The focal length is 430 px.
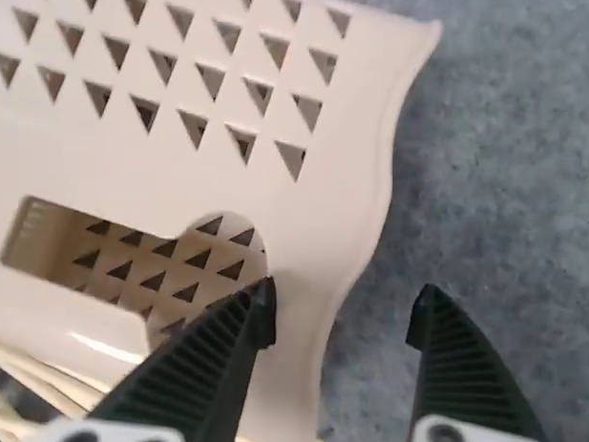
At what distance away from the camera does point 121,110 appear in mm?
153

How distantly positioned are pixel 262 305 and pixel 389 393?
10.2 cm

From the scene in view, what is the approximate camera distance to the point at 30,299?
0.152 meters

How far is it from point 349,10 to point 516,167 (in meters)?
0.107

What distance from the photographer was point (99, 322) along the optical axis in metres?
0.144

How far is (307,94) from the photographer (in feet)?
0.526

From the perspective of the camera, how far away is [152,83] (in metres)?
0.154

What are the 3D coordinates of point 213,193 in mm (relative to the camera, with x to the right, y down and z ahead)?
(-28, -10, 149)

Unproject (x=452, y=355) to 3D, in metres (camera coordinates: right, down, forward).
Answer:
(0.035, 0.030, 0.097)

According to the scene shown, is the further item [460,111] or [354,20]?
[460,111]

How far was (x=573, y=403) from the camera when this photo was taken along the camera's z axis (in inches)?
7.54

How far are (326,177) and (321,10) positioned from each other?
0.211ft

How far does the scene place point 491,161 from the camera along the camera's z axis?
20.7 centimetres

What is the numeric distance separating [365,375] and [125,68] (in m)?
0.160

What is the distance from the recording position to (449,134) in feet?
0.689

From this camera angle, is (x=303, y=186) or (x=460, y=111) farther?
(x=460, y=111)

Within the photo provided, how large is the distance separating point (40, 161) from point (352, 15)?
12.7cm

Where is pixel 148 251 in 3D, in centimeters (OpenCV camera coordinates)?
(-6.2, 1.3, 18.4)

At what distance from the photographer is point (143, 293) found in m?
0.181

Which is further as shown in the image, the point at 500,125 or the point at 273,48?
the point at 500,125

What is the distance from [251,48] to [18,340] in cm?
13.2
